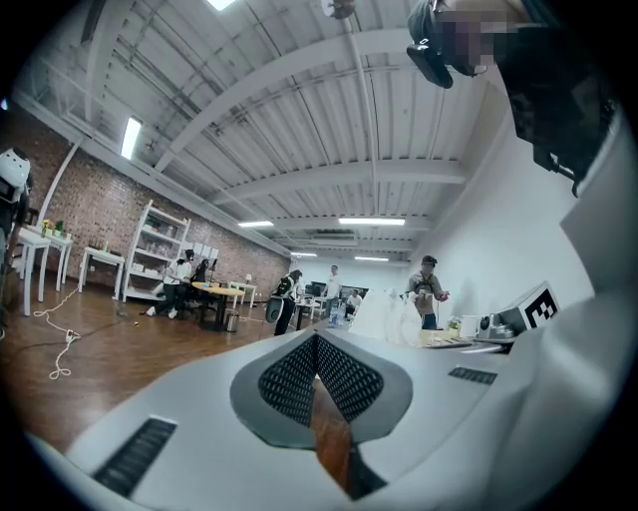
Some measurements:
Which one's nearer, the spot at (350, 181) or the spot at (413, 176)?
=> spot at (413, 176)
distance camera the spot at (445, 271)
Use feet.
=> 7.8
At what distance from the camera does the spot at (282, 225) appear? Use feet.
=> 14.0
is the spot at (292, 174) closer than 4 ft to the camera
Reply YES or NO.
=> NO.
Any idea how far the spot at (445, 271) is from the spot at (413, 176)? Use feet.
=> 6.4
